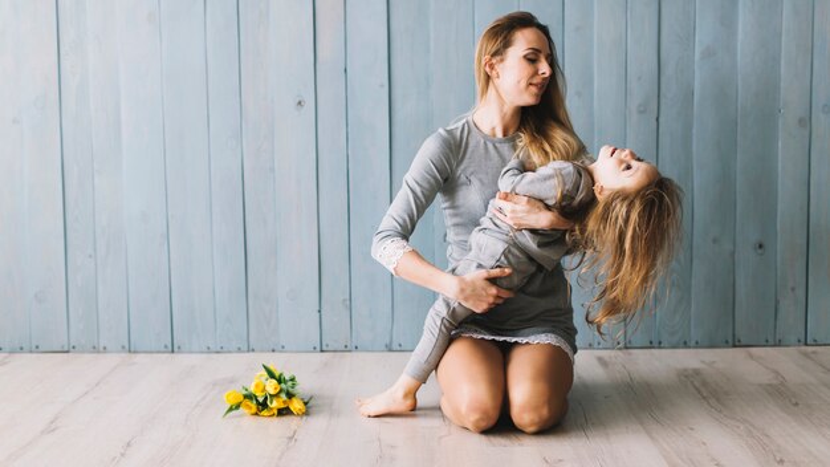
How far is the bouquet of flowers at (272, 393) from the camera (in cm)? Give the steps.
Edge pixels: (224, 398), (310, 398)
True size ≈ 22.2 cm
Apparent size = 310 − 224 = 86 px
Focal length ≈ 960 px
Depth = focal length × true size ÷ apparent size = 960 × 22.2 ÷ 86 = 247.8 cm
